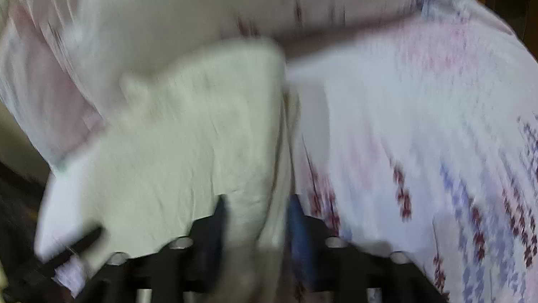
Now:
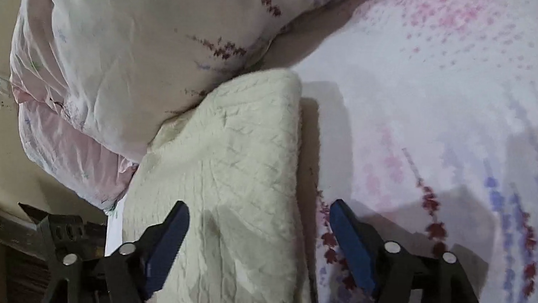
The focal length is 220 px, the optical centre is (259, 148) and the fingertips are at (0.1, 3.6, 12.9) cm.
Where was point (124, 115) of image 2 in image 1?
[126, 55]
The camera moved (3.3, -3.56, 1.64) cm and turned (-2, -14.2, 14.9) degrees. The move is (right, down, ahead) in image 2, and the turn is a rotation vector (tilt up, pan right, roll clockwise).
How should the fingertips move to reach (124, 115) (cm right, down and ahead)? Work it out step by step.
Match in image 1: (126, 55)
Lens distortion: too large to triangulate
Depth by eye ~ 22.6 cm
Right of the camera ~ -16.3 cm
Down from the camera ~ -4.0 cm
Offset = (right, down, depth) - fingertips = (-16.3, -4.0, 22.6) - (0.1, 3.6, 12.9) = (-16.4, -7.6, 9.7) cm
Between the fingers? no
